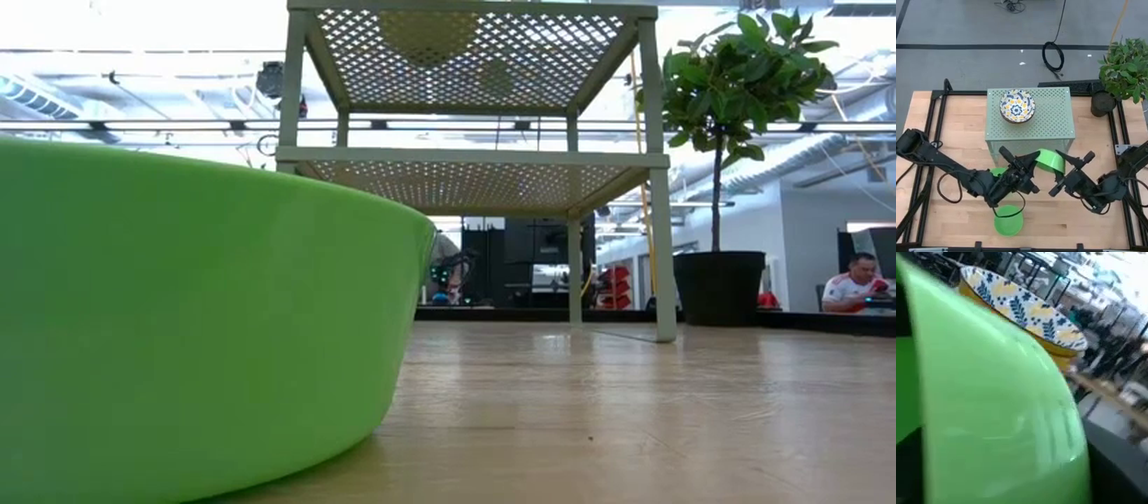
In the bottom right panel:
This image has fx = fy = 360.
### Depth of the bowl at 987,405 from the viewer? Reply in plain English.
Roughly 7 cm from the viewpoint.

### depth check: pixel 1111,434 vs pixel 904,344, which is farther
Reply in plain English.
I'd go with pixel 904,344.

### Need depth of pixel 1005,413 from the camera. Reply in plain English.
That's 7 cm.

### How far off is pixel 1013,462 from whoever took this picture? Reply in plain English.
Depth: 7 cm.

### Estimate the distance from the camera to pixel 937,318. Reply in plain English.
Its depth is about 7 cm.

### does pixel 992,482 exceed 3 cm in distance from the camera
Yes or no?
Yes.

### What distance is there between pixel 1013,462 and pixel 939,352? Reply in plain English.
Around 3 cm.

